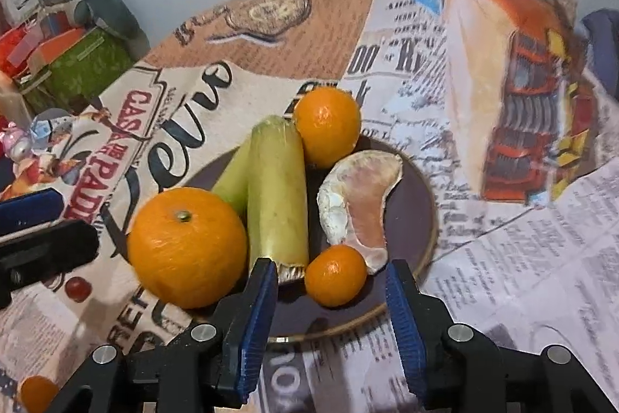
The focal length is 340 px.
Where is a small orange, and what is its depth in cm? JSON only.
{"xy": [327, 117], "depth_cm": 23.5}
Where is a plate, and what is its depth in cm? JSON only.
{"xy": [409, 213], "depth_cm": 21.5}
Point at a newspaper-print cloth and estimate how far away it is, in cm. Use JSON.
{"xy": [567, 241], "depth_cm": 17.6}
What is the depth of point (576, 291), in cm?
15.4
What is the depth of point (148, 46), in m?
1.359
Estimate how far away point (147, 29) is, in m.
1.284
